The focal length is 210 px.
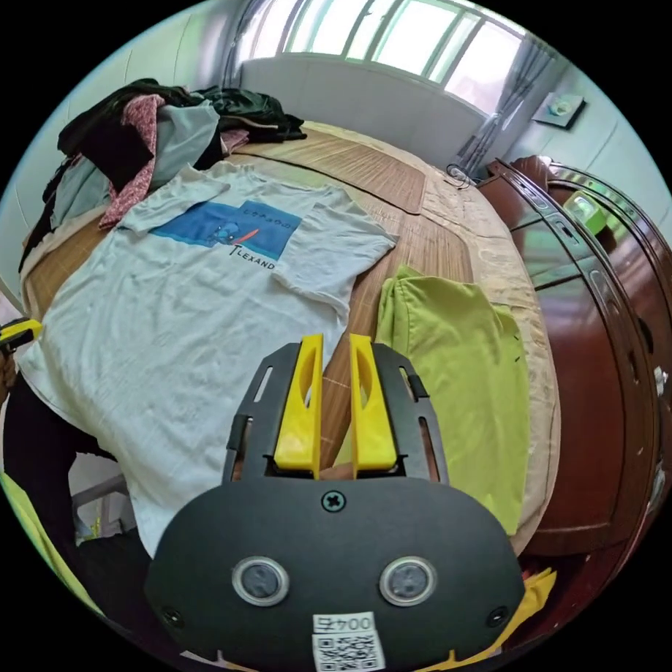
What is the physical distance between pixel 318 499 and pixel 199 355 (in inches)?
9.74

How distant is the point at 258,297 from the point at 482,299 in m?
0.40

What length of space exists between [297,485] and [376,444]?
0.03 metres

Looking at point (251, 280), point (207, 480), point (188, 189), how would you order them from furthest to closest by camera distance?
point (188, 189), point (251, 280), point (207, 480)

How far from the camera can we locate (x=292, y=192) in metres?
0.44

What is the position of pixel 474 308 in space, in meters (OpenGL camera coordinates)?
(0.259, 0.053, -0.329)

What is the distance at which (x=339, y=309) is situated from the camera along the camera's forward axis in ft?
1.00

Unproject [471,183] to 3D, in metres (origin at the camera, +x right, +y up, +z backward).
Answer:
(0.881, 1.006, -0.948)

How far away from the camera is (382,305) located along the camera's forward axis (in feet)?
1.05

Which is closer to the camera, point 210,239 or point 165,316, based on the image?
point 165,316

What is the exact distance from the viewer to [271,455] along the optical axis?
58mm

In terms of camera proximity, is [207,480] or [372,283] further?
[372,283]

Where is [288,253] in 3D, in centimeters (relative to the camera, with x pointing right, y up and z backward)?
(-8.2, 14.3, -33.3)

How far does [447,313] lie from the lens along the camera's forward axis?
321 mm

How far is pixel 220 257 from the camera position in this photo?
298 millimetres

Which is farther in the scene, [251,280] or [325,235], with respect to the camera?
[325,235]

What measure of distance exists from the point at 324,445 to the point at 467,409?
214 mm

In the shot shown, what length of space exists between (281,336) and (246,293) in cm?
8.7

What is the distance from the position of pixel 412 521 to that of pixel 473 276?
0.61 metres

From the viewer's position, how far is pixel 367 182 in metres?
0.57

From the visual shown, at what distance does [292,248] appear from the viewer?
34.2 centimetres

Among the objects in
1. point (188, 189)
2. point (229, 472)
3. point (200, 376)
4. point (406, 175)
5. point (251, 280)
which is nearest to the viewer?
point (229, 472)

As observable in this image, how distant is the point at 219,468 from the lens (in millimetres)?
172
